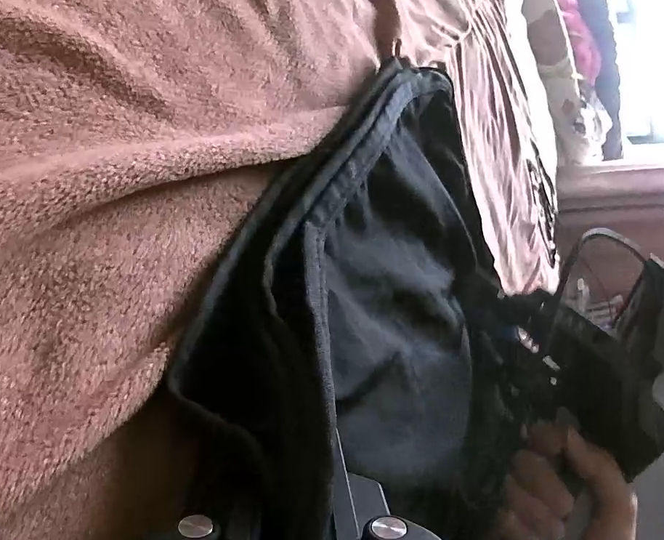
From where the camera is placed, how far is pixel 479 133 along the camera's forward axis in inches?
17.77

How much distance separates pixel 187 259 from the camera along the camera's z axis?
4.31 inches

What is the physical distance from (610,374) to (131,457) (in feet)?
0.849

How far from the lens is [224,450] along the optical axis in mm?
102

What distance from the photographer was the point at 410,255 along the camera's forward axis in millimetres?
216

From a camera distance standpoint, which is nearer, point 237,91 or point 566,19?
point 237,91

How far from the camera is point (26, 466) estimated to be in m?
0.066

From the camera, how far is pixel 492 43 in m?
0.562

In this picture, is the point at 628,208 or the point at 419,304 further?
the point at 628,208

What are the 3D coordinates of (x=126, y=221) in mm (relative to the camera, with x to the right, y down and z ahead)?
(-47, -12, 95)

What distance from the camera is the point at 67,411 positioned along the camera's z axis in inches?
2.99

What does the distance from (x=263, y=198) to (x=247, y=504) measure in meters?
0.090

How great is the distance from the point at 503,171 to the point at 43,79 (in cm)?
51.3

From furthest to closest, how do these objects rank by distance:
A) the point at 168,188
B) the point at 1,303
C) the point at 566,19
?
the point at 566,19
the point at 168,188
the point at 1,303

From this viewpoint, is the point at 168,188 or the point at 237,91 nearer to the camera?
the point at 168,188

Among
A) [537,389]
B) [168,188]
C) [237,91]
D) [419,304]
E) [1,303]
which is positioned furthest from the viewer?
[537,389]

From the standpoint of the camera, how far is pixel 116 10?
3.64 inches

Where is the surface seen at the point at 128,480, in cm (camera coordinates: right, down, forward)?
(-4.7, 4.9, 8.8)

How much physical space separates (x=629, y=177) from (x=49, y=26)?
6.005 ft

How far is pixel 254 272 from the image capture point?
12.1 cm

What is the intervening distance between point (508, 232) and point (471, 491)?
1.237ft

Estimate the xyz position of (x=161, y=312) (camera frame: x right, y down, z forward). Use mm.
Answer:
(-41, 10, 101)

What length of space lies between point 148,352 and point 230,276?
33 millimetres
